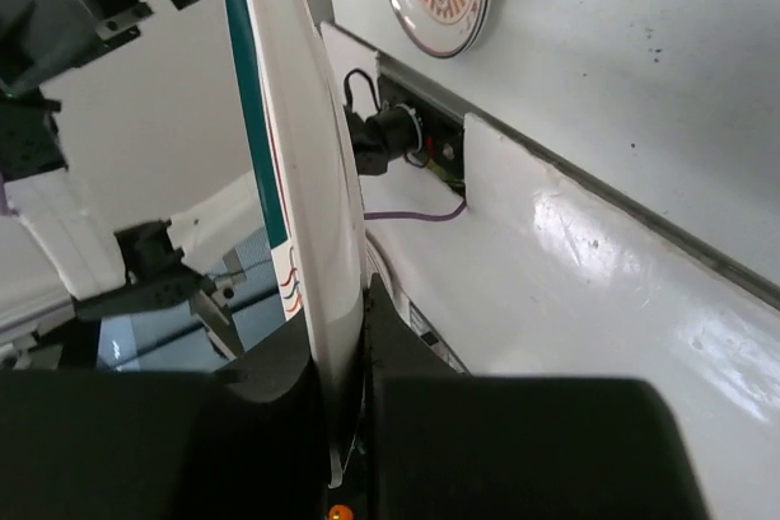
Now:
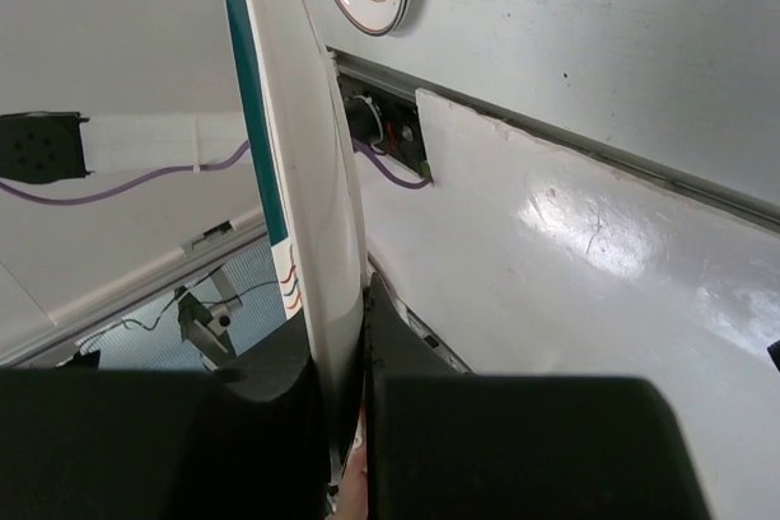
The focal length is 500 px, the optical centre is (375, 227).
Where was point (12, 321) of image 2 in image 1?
[23, 279]
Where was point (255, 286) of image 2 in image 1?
[259, 263]
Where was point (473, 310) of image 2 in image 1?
[484, 322]
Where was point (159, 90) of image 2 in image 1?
[192, 64]
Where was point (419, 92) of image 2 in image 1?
[469, 116]
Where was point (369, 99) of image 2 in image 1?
[413, 111]
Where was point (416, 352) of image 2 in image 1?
on the gripper
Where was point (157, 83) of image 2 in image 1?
[190, 56]
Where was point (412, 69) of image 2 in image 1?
[467, 94]
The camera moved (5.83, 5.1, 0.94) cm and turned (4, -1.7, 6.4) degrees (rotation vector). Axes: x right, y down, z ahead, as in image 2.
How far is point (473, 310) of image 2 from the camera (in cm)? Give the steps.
In image 1: (484, 322)
Lens distortion: small
With the camera's turn undone = (484, 322) rotated by (-4, 1.7, -6.4) degrees = (514, 346)
Parallax in x = 514 − 473 = 41 px
Pixels from centre = 514 − 375 = 139 px
Depth = (focal length × move right − pixels from centre × move ahead) / parallax = (500 × 5.83 − 139 × 0.94) / 41 = (2915 − 130.66) / 41 = 2784.34 / 41 = 67.9 cm
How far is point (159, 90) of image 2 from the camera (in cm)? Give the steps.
In image 1: (192, 64)
Lens distortion: small
With the camera's turn undone = (192, 64) rotated by (-4, 1.7, -6.4) degrees = (197, 123)
Parallax in x = 197 − 159 = 38 px
Pixels from centre = 197 − 375 = -178 px
Depth = (focal length × move right − pixels from centre × move ahead) / parallax = (500 × 5.83 − (-178) × 0.94) / 38 = (2915 − (-167.32)) / 38 = 3082.32 / 38 = 81.1 cm
